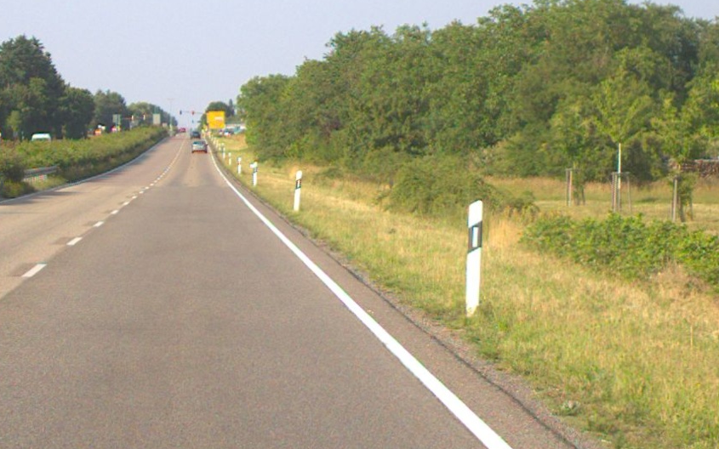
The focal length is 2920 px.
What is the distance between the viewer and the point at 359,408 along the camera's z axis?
61.3 ft

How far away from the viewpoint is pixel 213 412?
1813 cm

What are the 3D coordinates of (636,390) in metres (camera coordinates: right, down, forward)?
(1.85, 1.11, 19.65)

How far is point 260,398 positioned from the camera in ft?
63.4

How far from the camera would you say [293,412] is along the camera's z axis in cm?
1809

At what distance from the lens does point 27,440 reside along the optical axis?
53.2ft

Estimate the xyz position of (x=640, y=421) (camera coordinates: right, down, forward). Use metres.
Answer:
(1.74, 1.21, 18.21)

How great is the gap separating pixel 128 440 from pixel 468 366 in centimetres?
640

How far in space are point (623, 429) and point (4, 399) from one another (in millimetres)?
4105

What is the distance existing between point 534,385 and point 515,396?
1.19 feet

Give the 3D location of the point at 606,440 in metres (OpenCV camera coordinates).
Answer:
(1.42, 1.23, 16.87)

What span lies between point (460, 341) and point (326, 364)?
4.04 meters

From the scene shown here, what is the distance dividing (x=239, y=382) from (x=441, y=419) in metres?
2.95

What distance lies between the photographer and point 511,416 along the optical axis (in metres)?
18.2

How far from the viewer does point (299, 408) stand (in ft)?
61.3

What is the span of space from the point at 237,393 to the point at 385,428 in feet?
8.68

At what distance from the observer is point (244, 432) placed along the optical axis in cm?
1667

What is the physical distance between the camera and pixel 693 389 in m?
19.9
